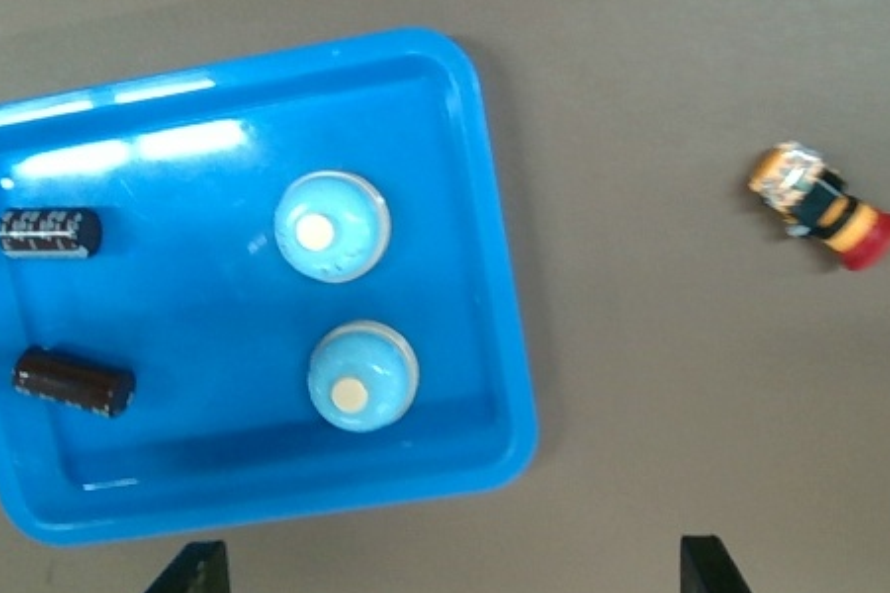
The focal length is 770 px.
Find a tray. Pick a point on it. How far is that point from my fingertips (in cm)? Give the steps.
Where the fingertips would meet: pixel (454, 552), depth ≈ 16.4 cm
Tray: pixel (186, 157), depth ≈ 44.9 cm
Forward = object depth − fingertip depth = 44.9 − 16.4 = 28.5 cm
Right of the fingertips ≈ -17.6 cm
Down from the fingertips ≈ -12.9 cm
Total distance = √(forward² + right² + down²) = √(28.5² + (-17.6)² + (-12.9)²) = 35.9 cm
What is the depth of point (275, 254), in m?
0.456
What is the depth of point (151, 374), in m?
0.473
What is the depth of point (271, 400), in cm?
47.2
